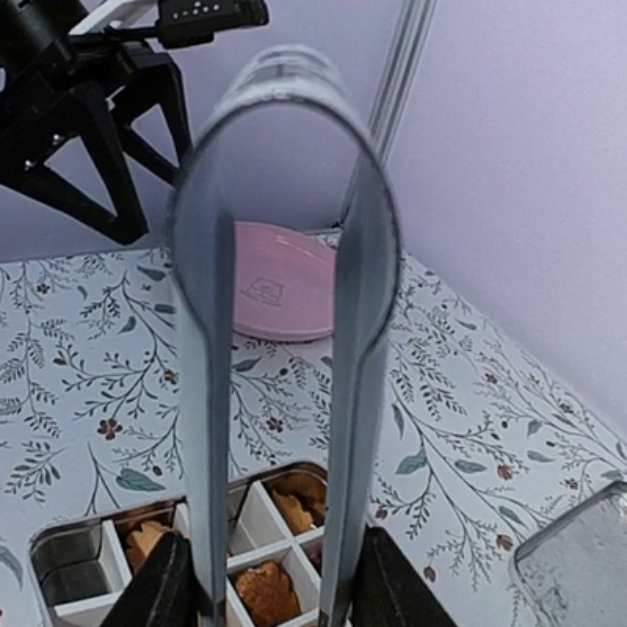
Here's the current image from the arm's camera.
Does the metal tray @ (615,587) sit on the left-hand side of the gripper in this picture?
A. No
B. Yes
A
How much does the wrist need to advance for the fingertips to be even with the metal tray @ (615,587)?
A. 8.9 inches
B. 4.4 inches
B
